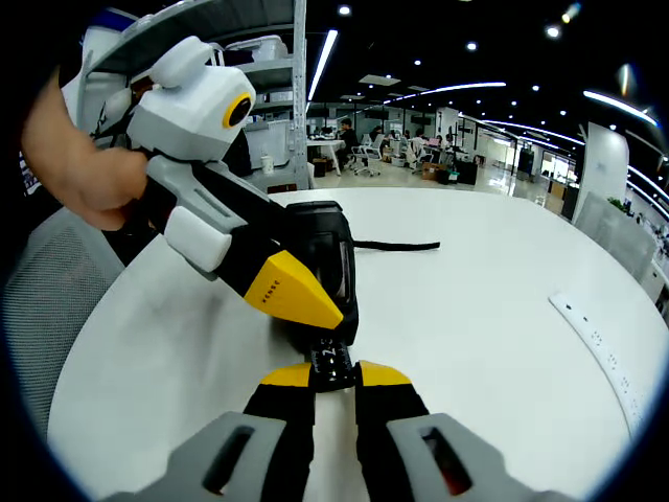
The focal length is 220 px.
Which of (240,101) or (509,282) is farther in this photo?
(509,282)

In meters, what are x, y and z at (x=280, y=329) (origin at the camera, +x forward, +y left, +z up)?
(0.159, 0.044, -0.055)

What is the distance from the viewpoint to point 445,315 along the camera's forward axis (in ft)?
0.55

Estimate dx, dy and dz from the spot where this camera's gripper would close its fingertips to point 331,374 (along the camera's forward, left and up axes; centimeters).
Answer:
(-1.6, 0.8, -0.2)

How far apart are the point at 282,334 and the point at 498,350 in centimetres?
17.0

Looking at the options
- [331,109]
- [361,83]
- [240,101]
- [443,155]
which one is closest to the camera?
[240,101]

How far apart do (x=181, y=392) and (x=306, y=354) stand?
97 mm

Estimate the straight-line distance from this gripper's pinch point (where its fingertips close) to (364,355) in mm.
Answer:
21

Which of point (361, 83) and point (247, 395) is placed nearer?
point (247, 395)

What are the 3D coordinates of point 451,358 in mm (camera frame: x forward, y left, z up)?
(132, -80, -71)

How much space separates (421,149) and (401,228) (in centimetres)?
493.3

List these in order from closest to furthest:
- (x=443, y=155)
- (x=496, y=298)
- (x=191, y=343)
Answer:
1. (x=191, y=343)
2. (x=496, y=298)
3. (x=443, y=155)

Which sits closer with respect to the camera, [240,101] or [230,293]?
[240,101]

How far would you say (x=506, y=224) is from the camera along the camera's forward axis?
13.88 inches

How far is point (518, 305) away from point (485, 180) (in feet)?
17.88

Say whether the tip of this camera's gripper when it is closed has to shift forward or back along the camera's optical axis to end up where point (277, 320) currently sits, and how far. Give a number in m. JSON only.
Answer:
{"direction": "forward", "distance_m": 0.042}

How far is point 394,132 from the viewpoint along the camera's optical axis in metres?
5.22

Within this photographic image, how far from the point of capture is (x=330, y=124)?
530.1 centimetres

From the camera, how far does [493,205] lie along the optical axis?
461 millimetres

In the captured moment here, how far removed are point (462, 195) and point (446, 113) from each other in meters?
6.17

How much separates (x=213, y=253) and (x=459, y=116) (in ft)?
22.36

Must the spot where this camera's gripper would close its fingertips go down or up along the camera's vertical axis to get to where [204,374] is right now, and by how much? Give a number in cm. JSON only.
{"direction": "down", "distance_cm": 1.9}

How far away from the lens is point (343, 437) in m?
0.09

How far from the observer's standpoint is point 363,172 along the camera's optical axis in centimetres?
439.5

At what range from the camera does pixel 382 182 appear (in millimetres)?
3724

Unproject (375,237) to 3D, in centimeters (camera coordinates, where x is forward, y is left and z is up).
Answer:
(28.8, -4.9, 2.6)

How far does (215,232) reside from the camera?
0.09 meters
